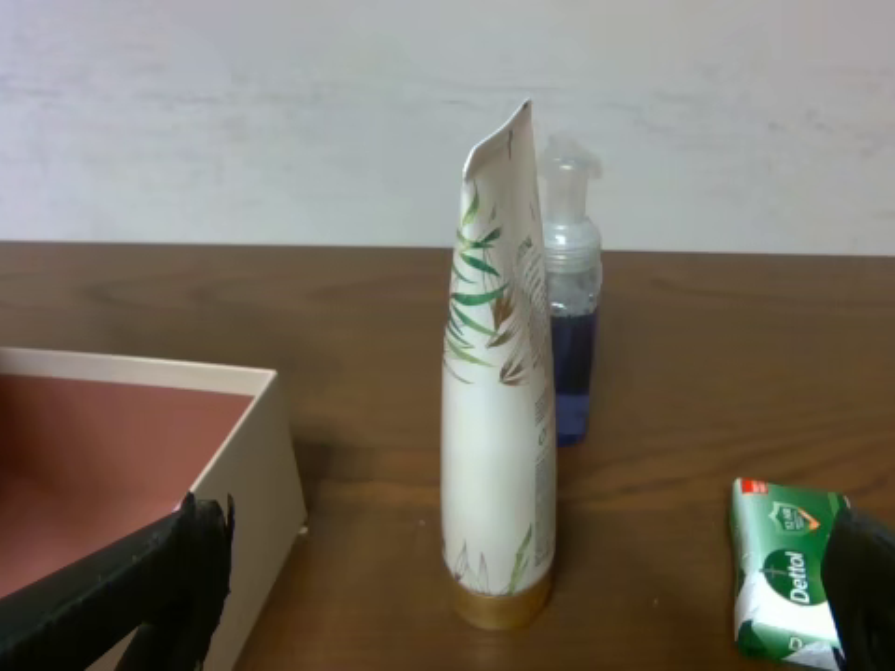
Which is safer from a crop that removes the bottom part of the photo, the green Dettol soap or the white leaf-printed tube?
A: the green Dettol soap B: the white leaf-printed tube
B
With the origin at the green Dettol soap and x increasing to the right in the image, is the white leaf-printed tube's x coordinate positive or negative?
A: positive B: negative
B
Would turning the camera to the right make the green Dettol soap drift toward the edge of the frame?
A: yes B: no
B
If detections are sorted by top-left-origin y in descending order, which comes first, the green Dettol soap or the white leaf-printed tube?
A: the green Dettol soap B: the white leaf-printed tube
A
